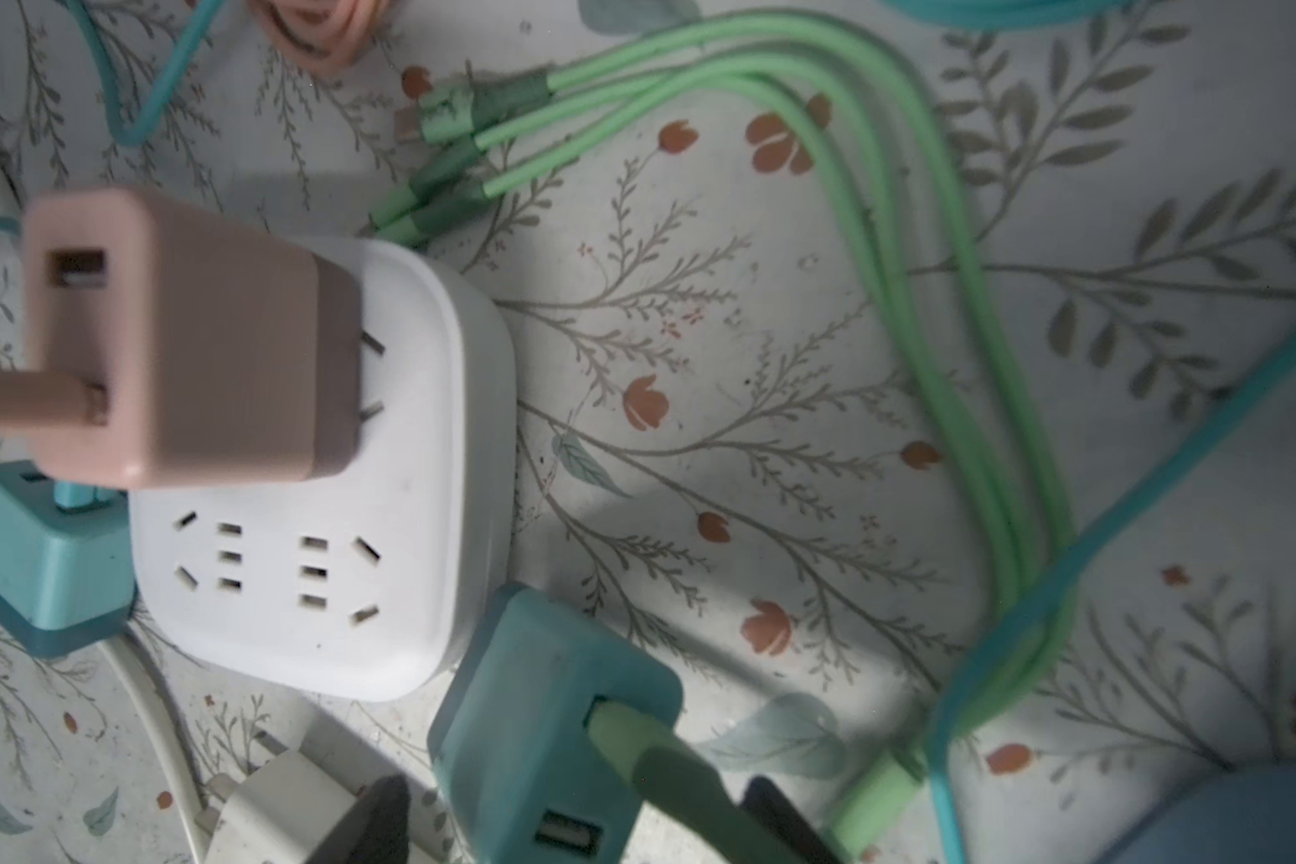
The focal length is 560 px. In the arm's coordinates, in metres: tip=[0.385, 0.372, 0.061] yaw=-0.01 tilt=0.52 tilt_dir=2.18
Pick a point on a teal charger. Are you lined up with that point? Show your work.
Teal charger: at (544, 807)
Spot straight below the gripper: (569, 806)
Offset right in the image: about -0.004 m
Offset up in the image: about 0.000 m
Image right, in the arm's axes = (cos(yaw), sin(yaw)) = (cos(-0.01), sin(-0.01)) = (1.000, -0.010)
Image up, in the arm's axes = (-sin(yaw), cos(yaw)) = (0.010, 1.000)
Move = offset right * image right + offset up * image up = -0.004 * (1.000, -0.010) + 0.000 * (0.010, 1.000) = (-0.004, 0.000) m
Goal = tip + move = (0.385, 0.372) + (-0.004, 0.000) = (0.381, 0.372) m
Distance to move = sqrt((-0.004)^2 + 0.000^2) = 0.004 m
Lined up (within 0.02 m)? 0.004 < 0.02, so yes
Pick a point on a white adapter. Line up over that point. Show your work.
White adapter: at (326, 584)
Spot straight below the gripper: (569, 806)
Offset right in the image: about -0.064 m
Offset up in the image: about 0.027 m
Image right, in the arm's axes = (cos(yaw), sin(yaw)) = (cos(-0.01), sin(-0.01)) = (1.000, -0.010)
Image up, in the arm's axes = (-sin(yaw), cos(yaw)) = (0.010, 1.000)
Move = offset right * image right + offset up * image up = -0.064 * (1.000, -0.010) + 0.027 * (0.010, 1.000) = (-0.064, 0.028) m
Goal = tip + move = (0.385, 0.372) + (-0.064, 0.028) = (0.321, 0.400) m
Distance to move = sqrt((-0.064)^2 + 0.028^2) = 0.070 m
Already lined up (within 0.02 m)? 0.070 >= 0.02, so no
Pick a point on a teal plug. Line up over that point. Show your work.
Teal plug: at (52, 545)
Spot straight below the gripper: (569, 806)
Offset right in the image: about -0.162 m
Offset up in the image: about 0.031 m
Image right, in the arm's axes = (cos(yaw), sin(yaw)) = (cos(-0.01), sin(-0.01)) = (1.000, -0.010)
Image up, in the arm's axes = (-sin(yaw), cos(yaw)) = (0.010, 1.000)
Move = offset right * image right + offset up * image up = -0.162 * (1.000, -0.010) + 0.031 * (0.010, 1.000) = (-0.162, 0.033) m
Goal = tip + move = (0.385, 0.372) + (-0.162, 0.033) = (0.223, 0.405) m
Distance to move = sqrt((-0.162)^2 + 0.033^2) = 0.165 m
Already lined up (within 0.02 m)? 0.165 >= 0.02, so no
